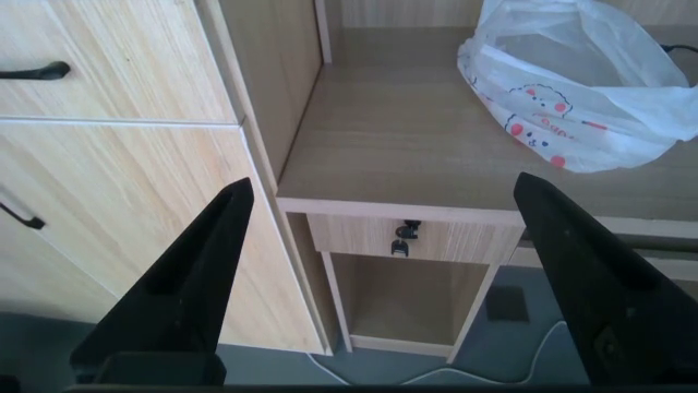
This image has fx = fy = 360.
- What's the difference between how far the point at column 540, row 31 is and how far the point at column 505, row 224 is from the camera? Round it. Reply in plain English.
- 15 cm, approximately.
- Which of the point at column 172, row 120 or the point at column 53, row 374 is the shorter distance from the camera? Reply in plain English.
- It looks like the point at column 172, row 120 is nearer.
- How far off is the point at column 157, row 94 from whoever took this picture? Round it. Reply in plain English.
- Estimated at 34 cm.
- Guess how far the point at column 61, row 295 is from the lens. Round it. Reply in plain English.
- Around 77 cm.
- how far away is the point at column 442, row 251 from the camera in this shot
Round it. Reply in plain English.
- I'd say 51 cm.
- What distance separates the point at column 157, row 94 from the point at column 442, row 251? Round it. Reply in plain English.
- Around 40 cm, point to point.
